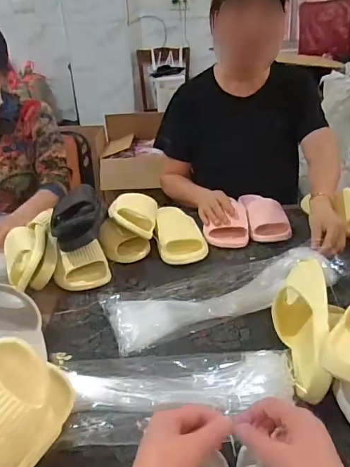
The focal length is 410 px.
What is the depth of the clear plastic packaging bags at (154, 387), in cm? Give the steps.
Opposite edges: (74, 403), (293, 392)
Real size ≈ 30.0 cm
Apparent size = √((293 − 74)² + (403 − 392)²) = 219 px
Distance from the camera = focal length × real size / apparent size = 410 × 30.0 / 219 = 56.2 cm
